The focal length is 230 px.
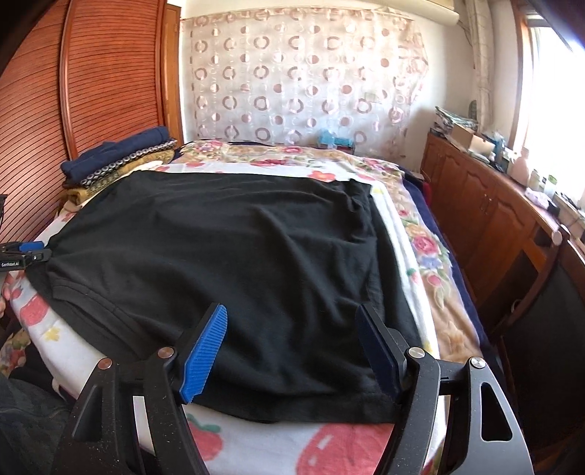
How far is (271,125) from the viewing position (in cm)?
194.3

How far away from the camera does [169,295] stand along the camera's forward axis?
0.589ft

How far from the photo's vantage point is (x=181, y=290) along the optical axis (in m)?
0.182

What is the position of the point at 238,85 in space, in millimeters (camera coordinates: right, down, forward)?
(-484, -1392, 1718)

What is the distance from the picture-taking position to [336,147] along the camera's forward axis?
1.792m

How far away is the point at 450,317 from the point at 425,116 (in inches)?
75.90

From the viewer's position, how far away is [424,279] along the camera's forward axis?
22.03 inches

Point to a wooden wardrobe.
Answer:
(78,94)

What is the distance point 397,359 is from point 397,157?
223.3 centimetres

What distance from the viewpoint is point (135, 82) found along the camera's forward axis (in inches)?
30.94

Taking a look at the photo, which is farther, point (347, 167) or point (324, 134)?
point (324, 134)

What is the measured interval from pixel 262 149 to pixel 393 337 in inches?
60.76

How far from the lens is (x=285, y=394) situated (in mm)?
120

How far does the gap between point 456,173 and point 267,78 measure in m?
1.703

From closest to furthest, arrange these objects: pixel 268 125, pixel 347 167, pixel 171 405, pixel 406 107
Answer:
pixel 171 405
pixel 347 167
pixel 406 107
pixel 268 125

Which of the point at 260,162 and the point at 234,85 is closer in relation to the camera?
the point at 260,162

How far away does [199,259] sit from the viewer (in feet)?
0.684

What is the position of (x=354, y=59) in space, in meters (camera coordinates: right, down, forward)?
(0.516, -1.497, 1.439)
